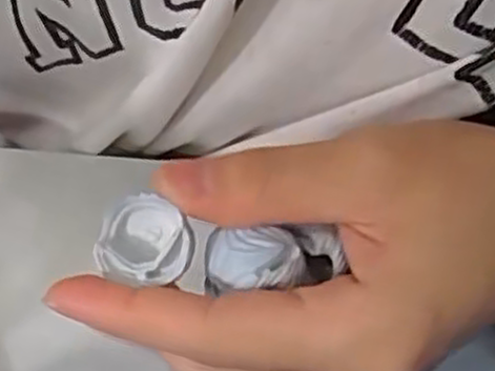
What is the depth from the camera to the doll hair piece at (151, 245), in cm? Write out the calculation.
Edges: (94, 245), (195, 245)
Physical size across the view ≈ 2.5 cm
Size in the image = 195 - 94 = 101 px
Focal length ≈ 800 px
Depth = focal length · physical size / size in the image = 800 · 2.5 / 101 = 19.8 cm
